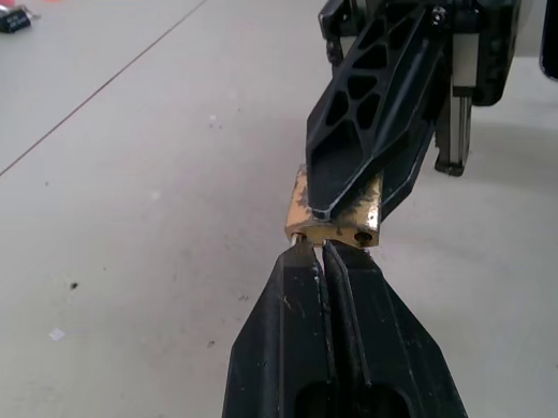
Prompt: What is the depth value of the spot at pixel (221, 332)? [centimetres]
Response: 18

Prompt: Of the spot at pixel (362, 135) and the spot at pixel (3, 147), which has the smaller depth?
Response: spot at pixel (362, 135)

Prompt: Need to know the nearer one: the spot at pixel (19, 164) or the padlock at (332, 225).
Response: padlock at (332, 225)

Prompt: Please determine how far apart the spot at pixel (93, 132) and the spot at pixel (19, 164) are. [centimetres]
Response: 5

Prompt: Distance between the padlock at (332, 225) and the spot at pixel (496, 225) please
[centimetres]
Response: 18

